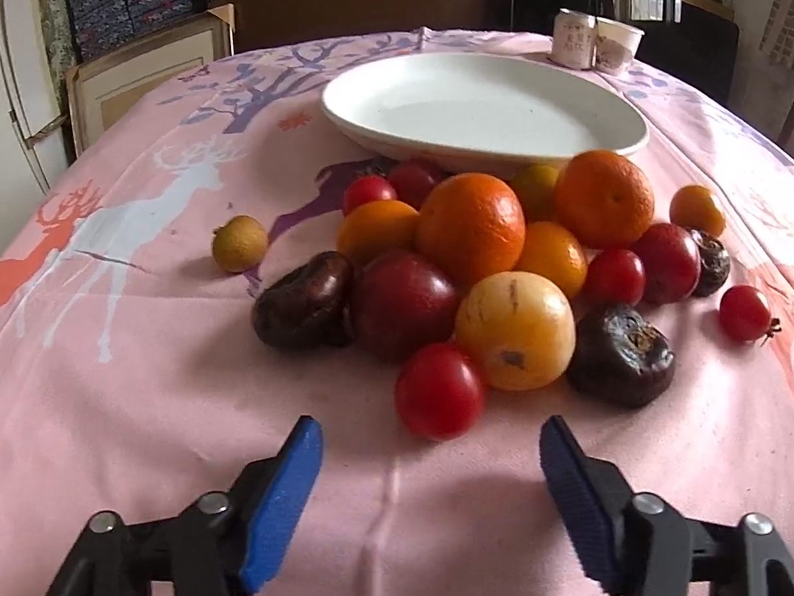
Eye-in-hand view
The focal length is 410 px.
- how wide the red tomato is in cm? Return JSON.
- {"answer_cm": 2.9}
- Which has more distance from the camera: the empty white plate or the pink tablecloth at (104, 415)? Return JSON.
- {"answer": "empty white plate"}
- Depth of the red tomato from the viewer in cm? Return JSON.
- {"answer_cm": 12.2}
